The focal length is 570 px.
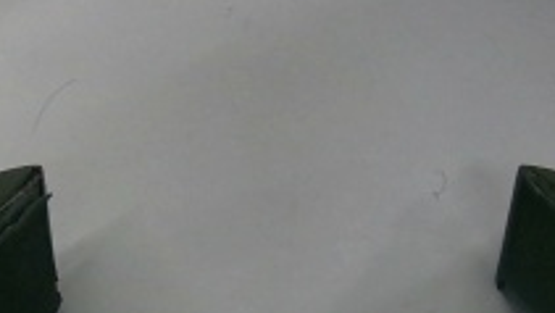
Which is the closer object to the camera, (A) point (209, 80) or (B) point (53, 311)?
(B) point (53, 311)

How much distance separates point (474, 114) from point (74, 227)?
85 millimetres

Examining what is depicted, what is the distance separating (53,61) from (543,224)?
0.104m

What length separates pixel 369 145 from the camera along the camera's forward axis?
0.119 m

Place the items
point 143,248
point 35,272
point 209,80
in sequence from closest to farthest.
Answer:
point 35,272 → point 143,248 → point 209,80

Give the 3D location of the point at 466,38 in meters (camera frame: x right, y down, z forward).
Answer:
(0.043, -0.027, 0.135)

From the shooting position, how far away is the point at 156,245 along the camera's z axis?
4.17 inches

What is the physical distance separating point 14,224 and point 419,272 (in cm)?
7.0

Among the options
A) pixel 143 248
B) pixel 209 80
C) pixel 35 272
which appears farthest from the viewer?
pixel 209 80

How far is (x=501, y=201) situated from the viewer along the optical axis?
0.114 meters

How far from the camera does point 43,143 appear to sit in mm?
117

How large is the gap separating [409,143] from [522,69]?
3.3cm

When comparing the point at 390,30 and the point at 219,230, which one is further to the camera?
the point at 390,30

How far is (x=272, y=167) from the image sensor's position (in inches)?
4.56

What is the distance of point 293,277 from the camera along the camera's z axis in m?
0.104

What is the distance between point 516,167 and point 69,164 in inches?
3.57

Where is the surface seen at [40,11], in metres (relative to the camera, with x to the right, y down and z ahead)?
(-0.057, -0.035, 0.136)

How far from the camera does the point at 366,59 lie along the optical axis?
131mm

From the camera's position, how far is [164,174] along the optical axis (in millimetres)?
114

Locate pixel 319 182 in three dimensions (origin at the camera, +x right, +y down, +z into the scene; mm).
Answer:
(8, 5, 114)

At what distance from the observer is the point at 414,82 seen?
12.8 cm

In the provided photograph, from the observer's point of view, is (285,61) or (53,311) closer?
(53,311)
